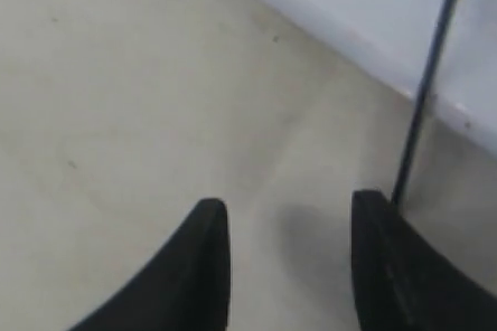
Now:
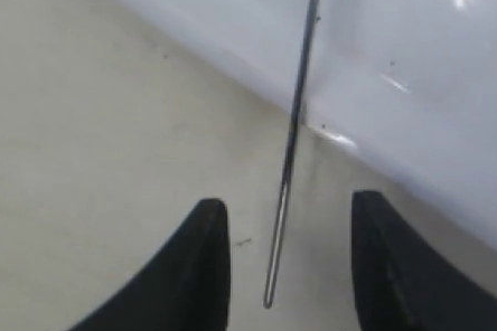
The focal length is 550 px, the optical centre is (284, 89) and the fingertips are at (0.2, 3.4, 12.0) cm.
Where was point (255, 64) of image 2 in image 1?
[380, 47]
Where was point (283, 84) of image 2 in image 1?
[412, 71]
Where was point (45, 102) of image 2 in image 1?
[143, 90]
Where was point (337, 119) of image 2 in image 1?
[476, 114]
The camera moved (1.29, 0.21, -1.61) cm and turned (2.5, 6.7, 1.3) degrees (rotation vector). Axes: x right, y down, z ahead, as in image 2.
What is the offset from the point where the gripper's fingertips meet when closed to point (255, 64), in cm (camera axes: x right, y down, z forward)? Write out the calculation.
In image 1: (380, 47)
Lens distortion: small
Without the rotation = (380, 47) rotated by (-2.5, -6.7, -1.3) degrees = (314, 70)
Shift in x = 314 − 255 = 59 px
Pixels from centre = 314 − 284 = 30 px
Depth = (focal length × move right − pixels from centre × move ahead) / shift = (550 × 1.29 − 30 × (-1.61)) / 59 = (709.5 − (-48.3)) / 59 = 757.8 / 59 = 12.8 cm
Right of the camera = (x − centre x) × depth / focal length = (255 − 284) × 12.8 / 550 = -0.7 cm
Down from the camera = (y − centre y) × depth / focal length = (64 − 89) × 12.8 / 550 = -0.6 cm
From the fingertips = (right, down, depth) − fingertips = (-0.7, -0.6, 12.8) − (0.2, 3.4, 12.0) = (-0.9, -4.0, 0.8) cm
Between the fingers? no
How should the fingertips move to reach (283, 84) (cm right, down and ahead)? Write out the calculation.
In image 1: (412, 71)
Lens distortion: small
Without the rotation = (412, 71) rotated by (-2.5, -6.7, -1.3) degrees = (345, 93)
Shift in x = 345 − 283 = 62 px
Pixels from centre = 345 − 284 = 61 px
Depth = (focal length × move right − pixels from centre × move ahead) / shift = (550 × 1.29 − 61 × (-1.61)) / 62 = (709.5 − (-98.21)) / 62 = 807.71 / 62 = 13.0 cm
Right of the camera = (x − centre x) × depth / focal length = (283 − 284) × 13.0 / 550 = 0.0 cm
Down from the camera = (y − centre y) × depth / focal length = (84 − 89) × 13.0 / 550 = -0.1 cm
From the fingertips = (right, down, depth) − fingertips = (0.0, -0.1, 13.0) − (0.2, 3.4, 12.0) = (-0.2, -3.5, 1.0) cm
Between the fingers? no
